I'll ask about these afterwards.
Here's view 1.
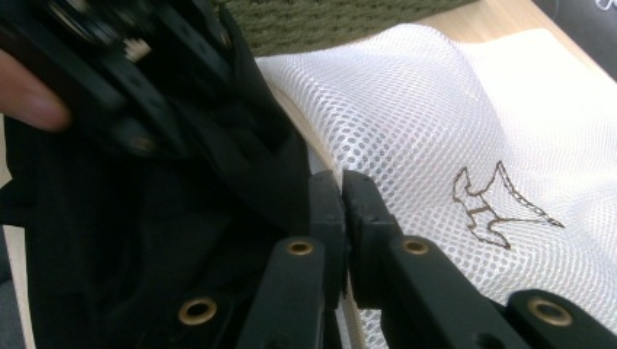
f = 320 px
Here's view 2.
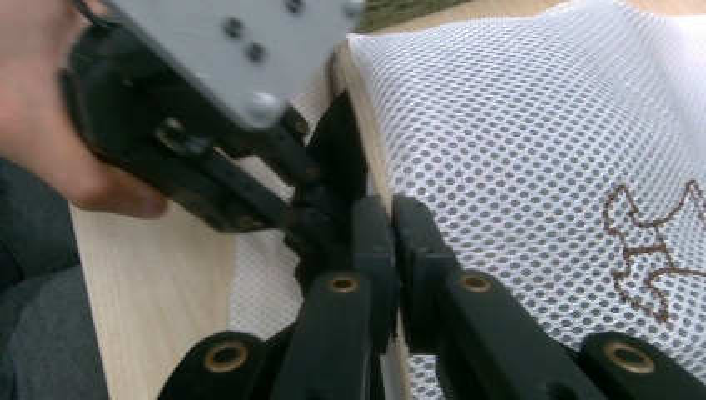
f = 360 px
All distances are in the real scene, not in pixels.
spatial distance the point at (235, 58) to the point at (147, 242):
7.0 in
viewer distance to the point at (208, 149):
5.4 in
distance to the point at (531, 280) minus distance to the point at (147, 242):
-3.0 in
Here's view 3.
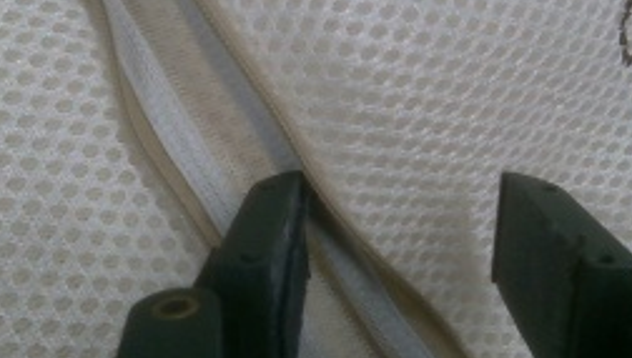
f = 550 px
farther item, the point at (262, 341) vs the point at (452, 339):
the point at (452, 339)
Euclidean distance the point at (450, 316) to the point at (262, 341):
1.7 in
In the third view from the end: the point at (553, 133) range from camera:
11.6 in
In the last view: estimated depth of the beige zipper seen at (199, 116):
3.7 in
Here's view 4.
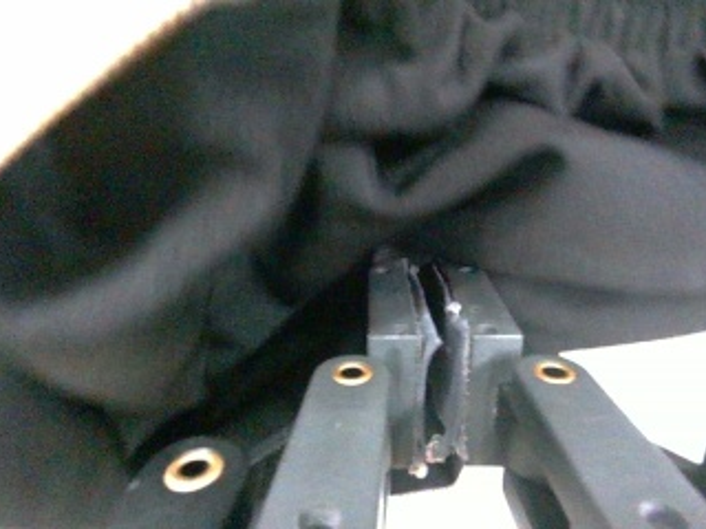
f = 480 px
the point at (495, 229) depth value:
3.6 in
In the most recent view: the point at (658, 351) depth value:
5.5 in
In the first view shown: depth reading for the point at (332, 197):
3.5 in
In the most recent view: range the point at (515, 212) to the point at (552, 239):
0.4 in
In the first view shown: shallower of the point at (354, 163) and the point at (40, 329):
the point at (354, 163)
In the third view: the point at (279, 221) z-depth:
3.0 in
